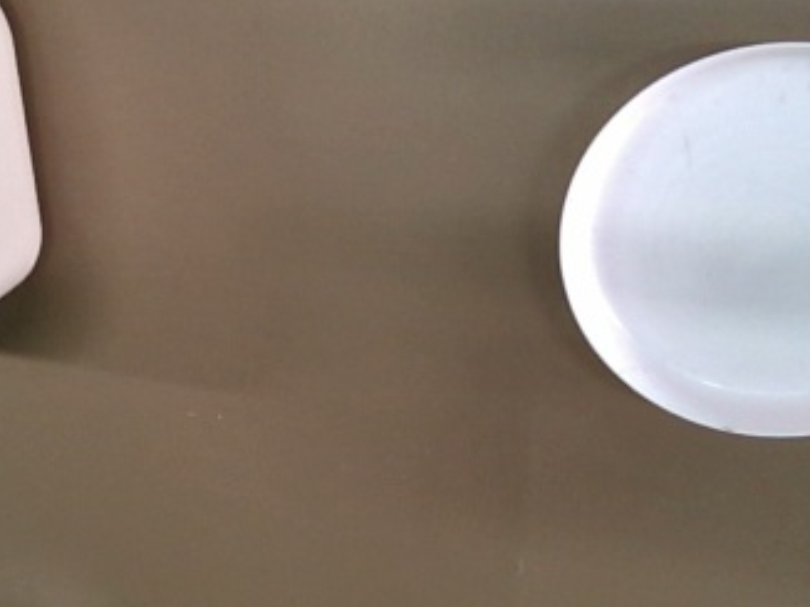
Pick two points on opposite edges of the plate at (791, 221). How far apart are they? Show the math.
True span ≈ 18.1 cm
Opposite edges: (788, 43), (788, 434)
Span in pixels = 434 − 43 = 391 px
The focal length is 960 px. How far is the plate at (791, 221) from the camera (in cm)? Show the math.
Distance = focal length × true span ÷ span in pixels = 960 × 18.1 ÷ 391 = 44.4 cm
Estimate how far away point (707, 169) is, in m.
0.430
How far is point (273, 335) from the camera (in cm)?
55.7
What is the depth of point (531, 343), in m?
0.500
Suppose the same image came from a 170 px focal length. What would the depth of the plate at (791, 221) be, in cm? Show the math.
Distance = focal length × true span ÷ span in pixels = 170 × 18.1 ÷ 391 = 7.9 cm
